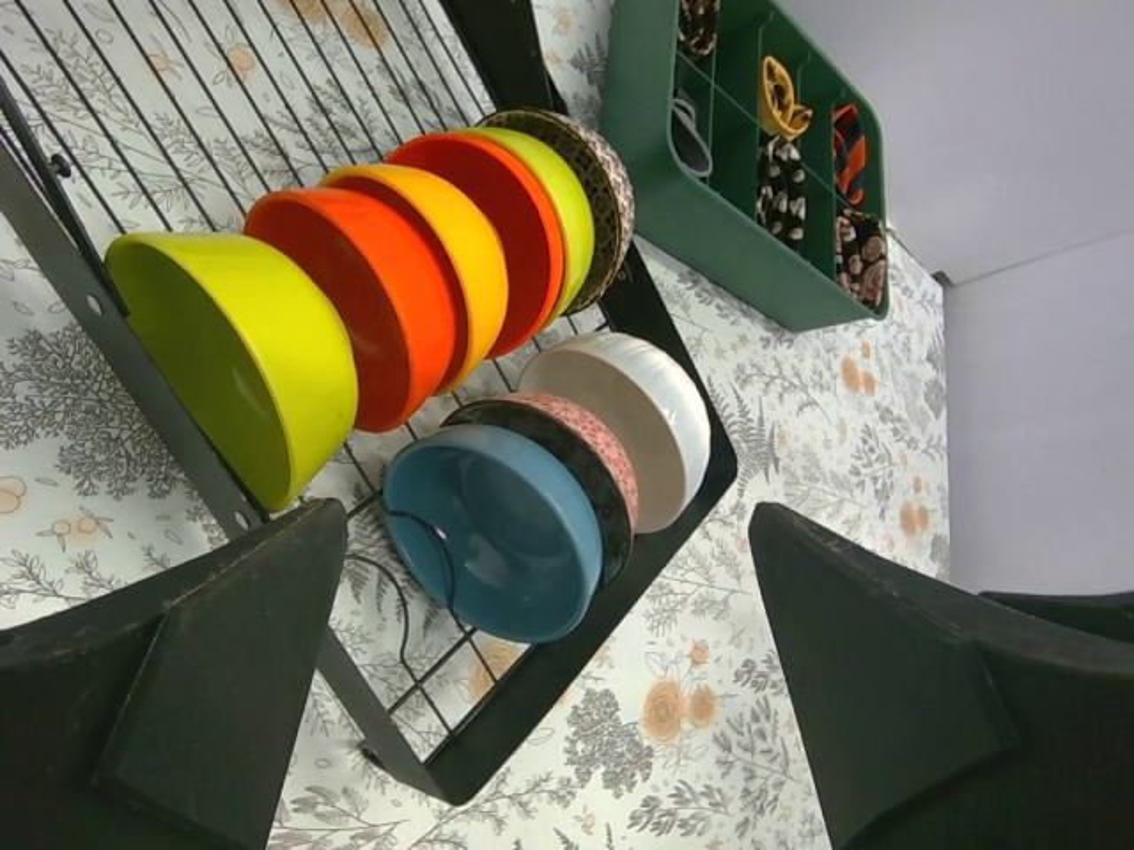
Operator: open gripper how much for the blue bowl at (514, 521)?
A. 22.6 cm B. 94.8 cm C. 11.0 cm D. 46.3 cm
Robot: C. 11.0 cm
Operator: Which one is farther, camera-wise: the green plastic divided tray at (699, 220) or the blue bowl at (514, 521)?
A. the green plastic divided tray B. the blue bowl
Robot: A. the green plastic divided tray
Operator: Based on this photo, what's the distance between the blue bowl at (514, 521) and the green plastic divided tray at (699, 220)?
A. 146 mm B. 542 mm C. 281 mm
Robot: C. 281 mm
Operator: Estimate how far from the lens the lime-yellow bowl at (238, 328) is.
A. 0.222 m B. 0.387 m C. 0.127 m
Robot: A. 0.222 m
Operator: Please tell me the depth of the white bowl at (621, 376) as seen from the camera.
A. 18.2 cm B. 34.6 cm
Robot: B. 34.6 cm
